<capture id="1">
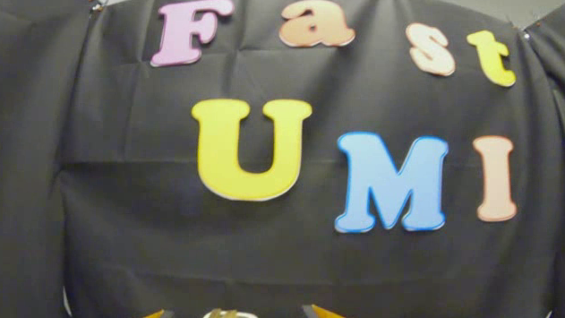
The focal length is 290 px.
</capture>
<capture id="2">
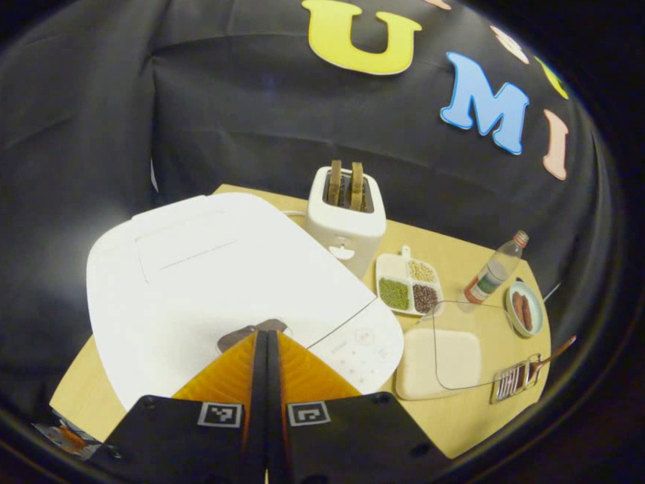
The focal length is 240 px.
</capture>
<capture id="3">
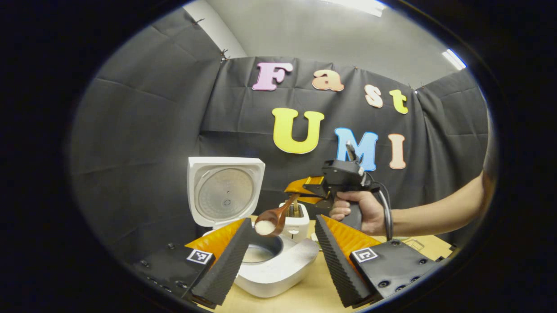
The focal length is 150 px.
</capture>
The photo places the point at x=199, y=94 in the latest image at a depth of 84.3 cm.
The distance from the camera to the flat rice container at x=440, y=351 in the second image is 39.7 cm.
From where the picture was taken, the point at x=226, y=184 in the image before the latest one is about 77.4 cm away.
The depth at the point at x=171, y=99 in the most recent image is 60.5 cm.
